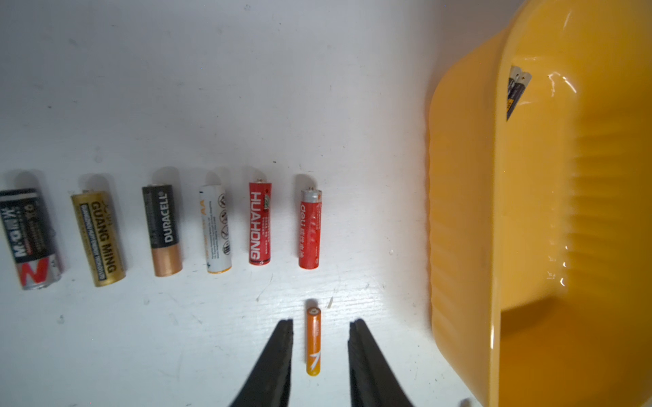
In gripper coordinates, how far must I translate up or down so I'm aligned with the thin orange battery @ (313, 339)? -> 6.2 centimetres down.
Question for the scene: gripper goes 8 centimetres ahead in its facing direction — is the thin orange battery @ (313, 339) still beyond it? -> No.
